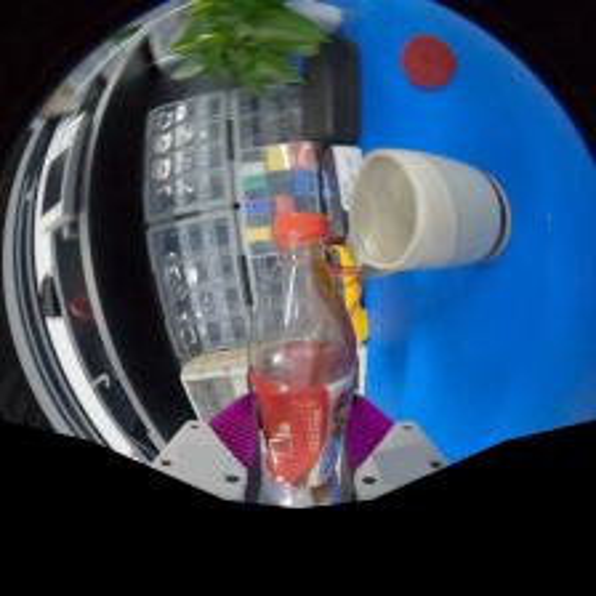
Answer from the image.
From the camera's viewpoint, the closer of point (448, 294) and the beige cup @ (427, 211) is the beige cup @ (427, 211).
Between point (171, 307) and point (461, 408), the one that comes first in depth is point (461, 408).
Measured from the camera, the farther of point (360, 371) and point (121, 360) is point (360, 371).
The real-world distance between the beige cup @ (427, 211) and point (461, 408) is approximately 21.0 cm.
